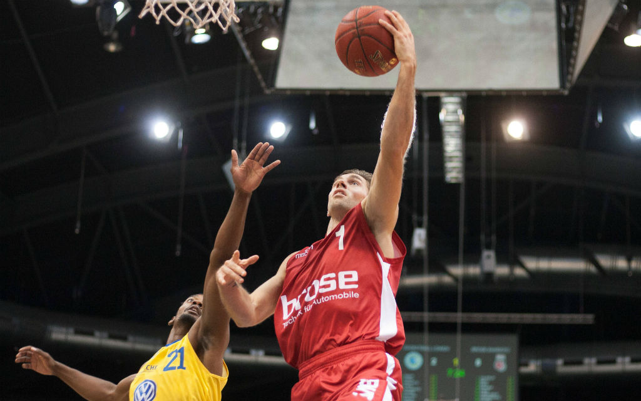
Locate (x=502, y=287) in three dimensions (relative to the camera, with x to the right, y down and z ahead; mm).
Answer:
(3750, 1788, 15289)

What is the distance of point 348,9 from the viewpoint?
7.78m

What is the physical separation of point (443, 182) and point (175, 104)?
6907 millimetres

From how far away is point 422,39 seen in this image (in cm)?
786

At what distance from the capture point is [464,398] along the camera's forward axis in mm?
13234

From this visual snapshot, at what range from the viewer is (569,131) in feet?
47.7

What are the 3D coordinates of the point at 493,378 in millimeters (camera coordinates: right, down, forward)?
(3110, 3189, 13320)

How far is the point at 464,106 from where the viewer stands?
45.2 feet

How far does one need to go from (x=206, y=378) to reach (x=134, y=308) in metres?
15.1

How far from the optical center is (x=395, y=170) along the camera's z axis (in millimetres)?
3133

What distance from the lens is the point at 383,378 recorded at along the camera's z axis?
2.96 m

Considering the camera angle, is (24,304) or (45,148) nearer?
(45,148)

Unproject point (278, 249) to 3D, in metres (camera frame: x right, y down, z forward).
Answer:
(-0.99, 1.16, 17.72)

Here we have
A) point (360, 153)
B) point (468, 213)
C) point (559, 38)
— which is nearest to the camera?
point (559, 38)

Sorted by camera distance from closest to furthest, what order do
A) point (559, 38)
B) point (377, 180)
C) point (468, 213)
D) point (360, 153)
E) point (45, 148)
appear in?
point (377, 180) < point (559, 38) < point (45, 148) < point (360, 153) < point (468, 213)

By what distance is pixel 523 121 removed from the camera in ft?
40.2

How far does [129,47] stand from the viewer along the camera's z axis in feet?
38.9

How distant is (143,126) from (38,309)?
4.76m

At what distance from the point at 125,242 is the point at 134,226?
0.63 m

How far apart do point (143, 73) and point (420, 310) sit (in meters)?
9.71

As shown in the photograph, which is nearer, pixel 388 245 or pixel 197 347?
pixel 388 245

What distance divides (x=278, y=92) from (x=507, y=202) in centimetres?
1021

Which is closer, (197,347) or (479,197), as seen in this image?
(197,347)
